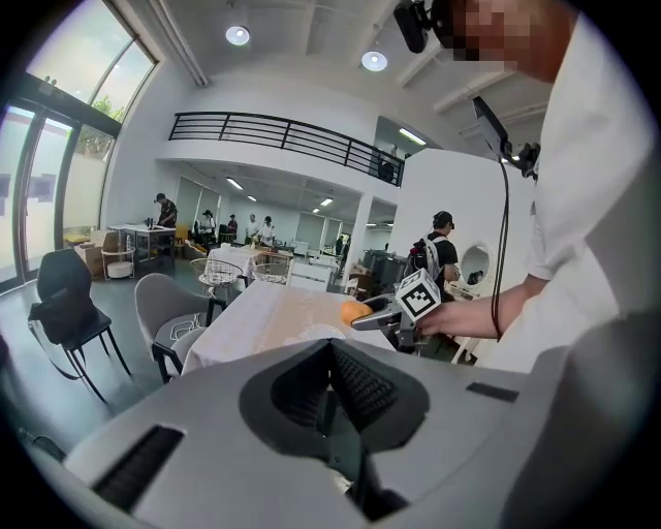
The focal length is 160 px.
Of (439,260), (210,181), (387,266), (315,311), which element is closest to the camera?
(315,311)

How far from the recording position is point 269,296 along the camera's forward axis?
2.666 ft

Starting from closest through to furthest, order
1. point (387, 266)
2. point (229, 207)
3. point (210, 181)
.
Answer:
1. point (387, 266)
2. point (210, 181)
3. point (229, 207)

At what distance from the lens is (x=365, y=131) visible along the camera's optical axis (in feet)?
10.829

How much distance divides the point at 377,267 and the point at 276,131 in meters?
3.756

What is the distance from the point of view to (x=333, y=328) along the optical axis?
0.642 meters

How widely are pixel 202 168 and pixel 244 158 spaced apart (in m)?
2.325

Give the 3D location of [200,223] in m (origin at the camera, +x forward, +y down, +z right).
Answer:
(4.506, -1.458, -4.580)

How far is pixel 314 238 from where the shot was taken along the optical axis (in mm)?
6840

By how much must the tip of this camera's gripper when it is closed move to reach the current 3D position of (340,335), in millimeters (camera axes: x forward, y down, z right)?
(482, 229, 32)

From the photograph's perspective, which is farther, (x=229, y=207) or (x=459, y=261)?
(x=229, y=207)

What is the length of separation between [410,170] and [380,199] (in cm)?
109.7

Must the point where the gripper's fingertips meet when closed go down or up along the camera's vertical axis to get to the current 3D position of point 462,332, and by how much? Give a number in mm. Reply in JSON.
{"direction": "down", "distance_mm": 91}

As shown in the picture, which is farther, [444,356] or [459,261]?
[459,261]

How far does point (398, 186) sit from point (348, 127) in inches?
78.77

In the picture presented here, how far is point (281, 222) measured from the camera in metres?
6.551

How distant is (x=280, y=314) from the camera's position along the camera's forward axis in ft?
2.163

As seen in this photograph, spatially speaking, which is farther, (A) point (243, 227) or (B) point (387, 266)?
(A) point (243, 227)

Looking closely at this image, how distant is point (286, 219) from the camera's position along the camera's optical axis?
258.85 inches

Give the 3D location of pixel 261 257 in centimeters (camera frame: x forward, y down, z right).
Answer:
(248.7, -11.7, -114.6)

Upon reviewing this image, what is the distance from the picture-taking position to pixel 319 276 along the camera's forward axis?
138.3cm

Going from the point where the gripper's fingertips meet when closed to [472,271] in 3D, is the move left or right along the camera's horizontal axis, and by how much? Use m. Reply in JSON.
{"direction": "right", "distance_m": 2.067}

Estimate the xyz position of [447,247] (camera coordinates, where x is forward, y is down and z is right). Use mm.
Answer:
(1317, -170, 1151)

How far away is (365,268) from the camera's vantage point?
309.7cm

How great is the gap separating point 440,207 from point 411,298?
3162 mm

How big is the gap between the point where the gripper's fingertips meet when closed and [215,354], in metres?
0.453

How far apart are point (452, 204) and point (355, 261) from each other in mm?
2398
